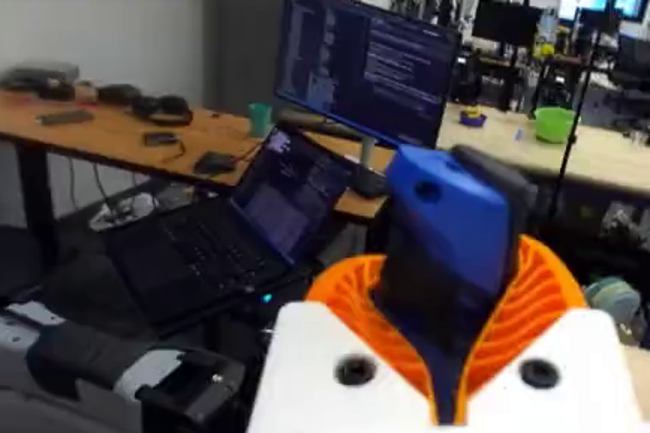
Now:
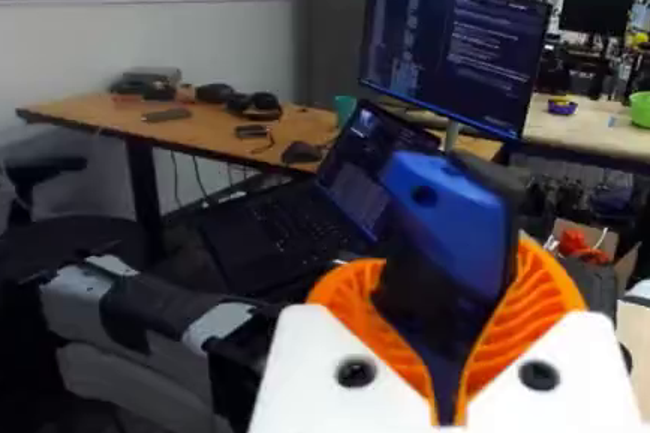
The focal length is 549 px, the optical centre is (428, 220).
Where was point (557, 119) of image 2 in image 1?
[468, 130]
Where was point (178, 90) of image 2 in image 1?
[77, 90]
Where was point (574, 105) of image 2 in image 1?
[484, 117]
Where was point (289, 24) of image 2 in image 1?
[198, 22]
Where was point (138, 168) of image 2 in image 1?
[29, 172]
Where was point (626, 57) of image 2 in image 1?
[535, 66]
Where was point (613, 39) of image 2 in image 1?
[522, 49]
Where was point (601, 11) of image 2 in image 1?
[510, 24]
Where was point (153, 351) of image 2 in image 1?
[83, 398]
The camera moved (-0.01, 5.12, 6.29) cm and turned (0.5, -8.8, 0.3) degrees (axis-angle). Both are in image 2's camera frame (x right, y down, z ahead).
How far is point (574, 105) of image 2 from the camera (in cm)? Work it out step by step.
Match in image 1: (484, 117)
Lens distortion: small
Without the rotation = (484, 117) rotated by (-0.5, 8.8, -0.3) degrees = (571, 119)
Shift in y = 119 - 105 = 14 px
Pixels from centre = 119 - 220 = -101 px
Depth = (focal length * move down - pixels from centre * move ahead) / shift = (549 * 5.12 - (-101) * 6.29) / 14 = (2810.88 - (-635.29)) / 14 = 3446.17 / 14 = 246.2 cm
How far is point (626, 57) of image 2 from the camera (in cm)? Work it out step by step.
Match in image 1: (535, 66)
Lens distortion: small
Without the rotation = (535, 66) rotated by (-0.5, 8.8, -0.3) degrees = (625, 64)
Shift in y = 64 - 57 = 7 px, too small to triangulate
Depth by eye ≈ 456.8 cm
